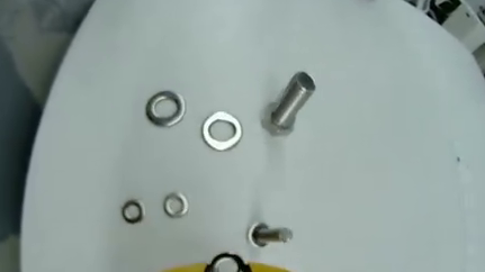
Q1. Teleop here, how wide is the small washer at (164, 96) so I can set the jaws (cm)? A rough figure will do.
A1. 4

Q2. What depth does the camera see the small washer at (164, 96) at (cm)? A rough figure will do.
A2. 22

